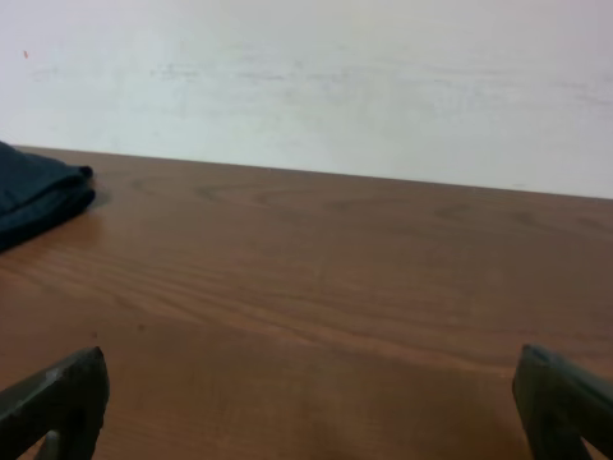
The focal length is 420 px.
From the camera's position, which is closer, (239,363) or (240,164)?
(239,363)

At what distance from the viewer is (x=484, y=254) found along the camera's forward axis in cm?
43.9

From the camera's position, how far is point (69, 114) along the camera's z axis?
0.717 metres

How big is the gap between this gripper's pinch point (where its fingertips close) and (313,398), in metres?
0.214

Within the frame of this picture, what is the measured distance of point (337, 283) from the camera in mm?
405

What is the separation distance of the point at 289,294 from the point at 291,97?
0.319 metres

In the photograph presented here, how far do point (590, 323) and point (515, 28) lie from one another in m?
0.337

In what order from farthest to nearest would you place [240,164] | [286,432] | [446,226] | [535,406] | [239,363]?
[240,164] → [446,226] → [239,363] → [286,432] → [535,406]

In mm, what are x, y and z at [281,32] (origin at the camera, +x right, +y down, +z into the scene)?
(-33, -262, 548)

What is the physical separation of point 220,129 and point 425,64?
318mm

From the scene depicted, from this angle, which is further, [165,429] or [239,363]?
[239,363]

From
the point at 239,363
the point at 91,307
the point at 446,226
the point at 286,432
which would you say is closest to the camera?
the point at 286,432

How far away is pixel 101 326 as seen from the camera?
1.174 ft

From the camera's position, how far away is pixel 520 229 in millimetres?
484

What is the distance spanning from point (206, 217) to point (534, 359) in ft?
1.539

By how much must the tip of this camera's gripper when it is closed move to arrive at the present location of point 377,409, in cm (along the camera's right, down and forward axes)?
(4.8, 8.8, 18.8)

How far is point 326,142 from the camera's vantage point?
611 millimetres

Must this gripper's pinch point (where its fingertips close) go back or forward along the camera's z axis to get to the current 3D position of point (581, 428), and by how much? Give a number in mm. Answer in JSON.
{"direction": "back", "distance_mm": 22}

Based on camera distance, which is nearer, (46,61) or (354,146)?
(354,146)

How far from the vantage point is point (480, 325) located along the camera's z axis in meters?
0.350

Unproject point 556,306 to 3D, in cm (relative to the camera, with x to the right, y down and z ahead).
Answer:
(22.4, 6.8, 36.9)

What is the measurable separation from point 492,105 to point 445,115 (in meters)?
0.058

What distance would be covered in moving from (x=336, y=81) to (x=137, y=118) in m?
0.342

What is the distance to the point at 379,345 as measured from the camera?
33.3 centimetres

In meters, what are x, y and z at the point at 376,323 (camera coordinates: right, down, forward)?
(0.060, 0.080, 0.354)

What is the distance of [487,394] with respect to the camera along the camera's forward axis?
11.46 inches

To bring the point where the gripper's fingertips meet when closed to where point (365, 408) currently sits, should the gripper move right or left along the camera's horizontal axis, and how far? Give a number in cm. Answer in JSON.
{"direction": "right", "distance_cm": 4.1}
